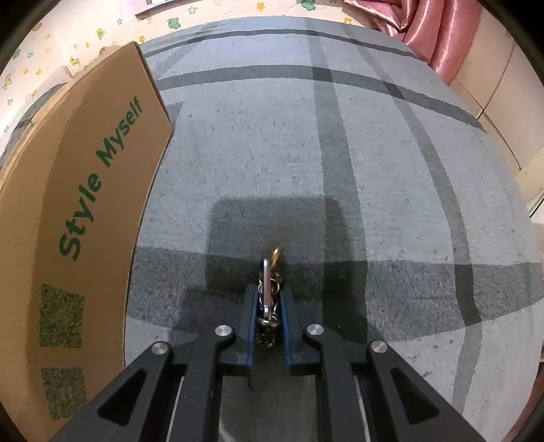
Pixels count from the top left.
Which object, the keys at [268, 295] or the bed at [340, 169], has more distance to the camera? The bed.
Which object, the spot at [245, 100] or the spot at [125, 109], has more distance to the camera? The spot at [245, 100].
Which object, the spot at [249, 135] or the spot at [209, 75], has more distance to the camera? The spot at [209, 75].
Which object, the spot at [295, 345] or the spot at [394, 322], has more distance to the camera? The spot at [394, 322].
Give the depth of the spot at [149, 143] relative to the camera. ~144 millimeters.
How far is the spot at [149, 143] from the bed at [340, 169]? ~161 millimeters.
